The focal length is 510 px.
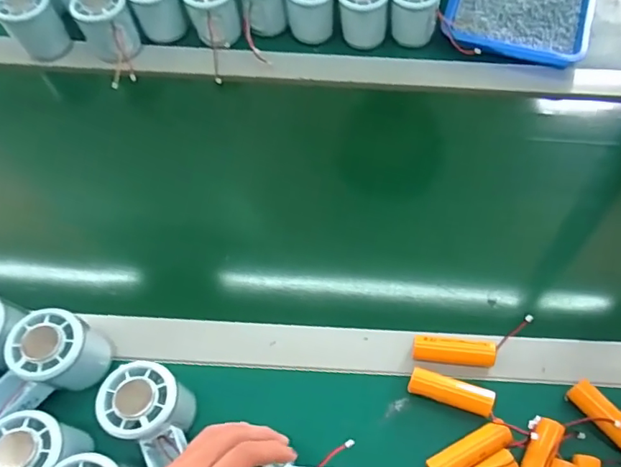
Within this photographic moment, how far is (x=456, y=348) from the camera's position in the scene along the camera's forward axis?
1.384 ft

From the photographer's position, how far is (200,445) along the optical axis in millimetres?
346

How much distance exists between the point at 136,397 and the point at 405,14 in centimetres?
49.7

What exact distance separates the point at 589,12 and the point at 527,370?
1.514 feet

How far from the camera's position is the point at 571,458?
366 millimetres

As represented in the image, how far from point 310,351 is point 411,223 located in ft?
2.73

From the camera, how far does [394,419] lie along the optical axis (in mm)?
411

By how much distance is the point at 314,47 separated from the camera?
2.176 feet

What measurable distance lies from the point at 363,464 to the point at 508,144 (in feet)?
2.90

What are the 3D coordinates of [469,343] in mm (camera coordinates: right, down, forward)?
(141, 97, 425)

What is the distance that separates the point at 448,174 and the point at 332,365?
2.721 ft

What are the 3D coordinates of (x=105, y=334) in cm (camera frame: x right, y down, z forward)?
(-17.8, 9.3, 48.1)

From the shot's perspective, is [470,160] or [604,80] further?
[470,160]

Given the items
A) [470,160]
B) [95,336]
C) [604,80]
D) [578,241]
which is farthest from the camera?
[470,160]

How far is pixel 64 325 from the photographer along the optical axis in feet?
1.42

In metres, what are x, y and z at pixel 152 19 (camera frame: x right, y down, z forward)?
(-0.179, -0.247, 0.670)

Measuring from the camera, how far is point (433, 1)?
1.966ft

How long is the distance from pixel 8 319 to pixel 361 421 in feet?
0.97

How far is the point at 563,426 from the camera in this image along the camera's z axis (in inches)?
14.66

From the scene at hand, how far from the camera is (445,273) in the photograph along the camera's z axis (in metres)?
1.22

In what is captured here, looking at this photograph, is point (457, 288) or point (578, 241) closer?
point (578, 241)

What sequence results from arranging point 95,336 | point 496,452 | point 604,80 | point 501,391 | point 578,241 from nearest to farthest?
point 496,452
point 501,391
point 95,336
point 604,80
point 578,241

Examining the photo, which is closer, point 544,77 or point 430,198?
point 544,77
